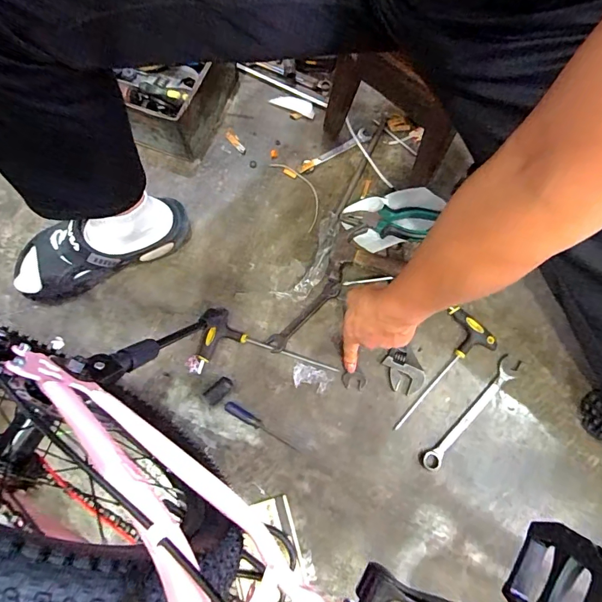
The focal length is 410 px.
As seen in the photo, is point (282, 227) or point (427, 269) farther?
point (282, 227)

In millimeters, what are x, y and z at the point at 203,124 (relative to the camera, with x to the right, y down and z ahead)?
(-169, -306, 688)

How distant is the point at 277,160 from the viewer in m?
0.718

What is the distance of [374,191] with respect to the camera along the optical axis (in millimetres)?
710

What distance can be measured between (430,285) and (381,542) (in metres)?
0.397

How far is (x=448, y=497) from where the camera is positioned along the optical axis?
0.587 metres

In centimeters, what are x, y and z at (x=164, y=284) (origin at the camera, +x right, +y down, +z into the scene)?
(-22.3, -2.7, 65.3)

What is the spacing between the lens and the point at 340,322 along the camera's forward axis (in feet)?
2.108

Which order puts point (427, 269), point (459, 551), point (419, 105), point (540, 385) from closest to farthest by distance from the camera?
point (427, 269), point (419, 105), point (459, 551), point (540, 385)

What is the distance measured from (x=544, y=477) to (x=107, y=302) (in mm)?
696

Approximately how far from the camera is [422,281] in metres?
0.388

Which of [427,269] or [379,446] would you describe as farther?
[379,446]

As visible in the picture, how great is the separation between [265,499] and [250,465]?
0.160ft

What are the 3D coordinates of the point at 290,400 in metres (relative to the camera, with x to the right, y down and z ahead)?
(-0.017, 0.148, 0.613)

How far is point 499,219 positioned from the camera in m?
0.283

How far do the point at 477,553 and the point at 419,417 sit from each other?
0.184 meters

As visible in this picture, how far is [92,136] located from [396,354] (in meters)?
0.483

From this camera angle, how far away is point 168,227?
0.627 m

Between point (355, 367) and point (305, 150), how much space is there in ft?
1.283

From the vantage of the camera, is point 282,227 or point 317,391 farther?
point 282,227

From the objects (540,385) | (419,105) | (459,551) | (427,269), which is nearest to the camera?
(427,269)

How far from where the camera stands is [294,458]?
59.4 cm

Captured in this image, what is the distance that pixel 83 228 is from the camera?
22.47 inches
